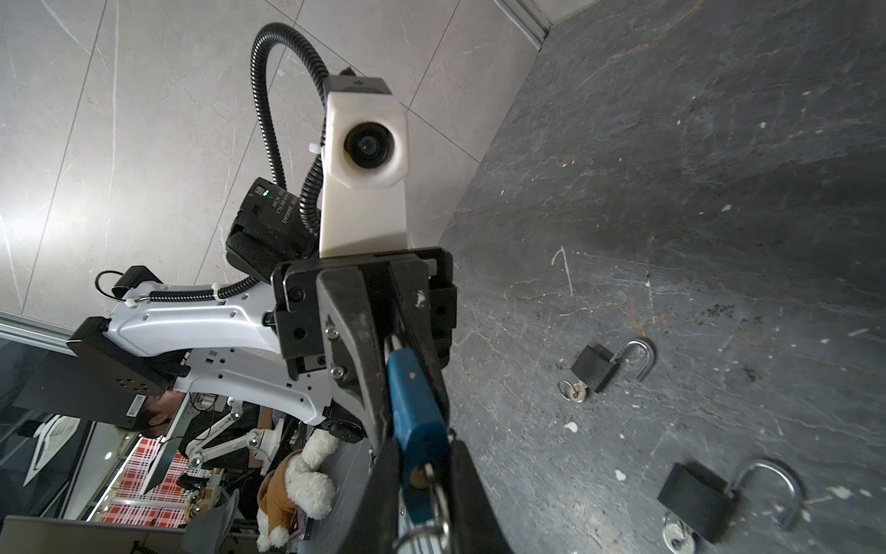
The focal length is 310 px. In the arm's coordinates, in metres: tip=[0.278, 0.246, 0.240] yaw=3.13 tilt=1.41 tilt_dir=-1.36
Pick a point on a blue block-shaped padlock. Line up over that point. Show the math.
Blue block-shaped padlock: at (416, 421)
Going straight down, the gripper lands at: (719, 539)
Error right in the image ≈ 0.014 m, ignoring height (the point only appears left of the landing spot because of the viewpoint)
Error up in the image ≈ 0.001 m
Image right, in the arm's axes = (cos(yaw), sin(yaw)) = (cos(3.13), sin(3.13)) = (-1.000, 0.012)
Image up, in the arm's axes = (-sin(yaw), cos(yaw)) = (-0.012, -1.000)
Move = error right * image right + error up * image up = 0.014 * (-1.000, 0.012) + 0.001 * (-0.012, -1.000) = (-0.014, -0.001) m
New position = tip + move = (0.278, 0.246) + (-0.014, -0.001) = (0.264, 0.245) m
Length of the move = sqrt((-0.014)^2 + (-0.001)^2) = 0.014 m
Lined up before moving (within 0.02 m)? 0.014 < 0.02, so yes
